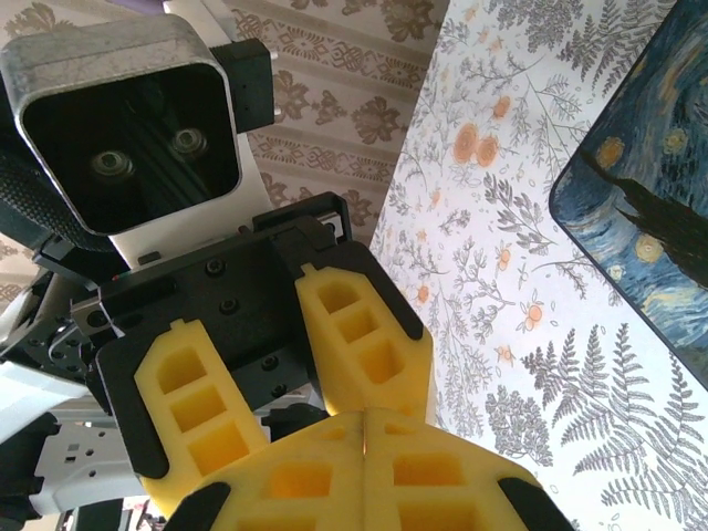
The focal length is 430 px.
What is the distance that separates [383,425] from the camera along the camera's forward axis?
8.2 cm

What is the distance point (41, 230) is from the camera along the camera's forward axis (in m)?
0.19

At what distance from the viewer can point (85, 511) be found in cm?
37.4

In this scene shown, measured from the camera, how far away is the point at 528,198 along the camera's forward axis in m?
0.34

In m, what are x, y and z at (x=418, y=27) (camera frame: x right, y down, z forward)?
(0.082, -0.318, 0.573)

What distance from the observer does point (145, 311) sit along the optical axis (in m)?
0.12

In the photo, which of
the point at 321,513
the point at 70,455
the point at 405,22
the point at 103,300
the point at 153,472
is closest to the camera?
the point at 321,513

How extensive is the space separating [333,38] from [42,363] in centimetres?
49.5

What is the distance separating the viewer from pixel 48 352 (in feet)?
0.73

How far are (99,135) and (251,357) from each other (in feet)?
0.28

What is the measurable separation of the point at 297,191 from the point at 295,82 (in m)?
0.15

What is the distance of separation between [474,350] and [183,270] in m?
0.31

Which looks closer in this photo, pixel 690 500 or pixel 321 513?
pixel 321 513

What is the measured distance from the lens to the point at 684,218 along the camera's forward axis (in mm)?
155

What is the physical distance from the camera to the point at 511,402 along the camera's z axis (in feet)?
1.08

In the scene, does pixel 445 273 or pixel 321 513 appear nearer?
pixel 321 513

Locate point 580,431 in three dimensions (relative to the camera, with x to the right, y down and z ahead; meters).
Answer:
(0.141, 0.105, 0.270)

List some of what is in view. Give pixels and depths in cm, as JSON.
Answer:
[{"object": "mat", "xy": [653, 245], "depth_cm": 16.4}]
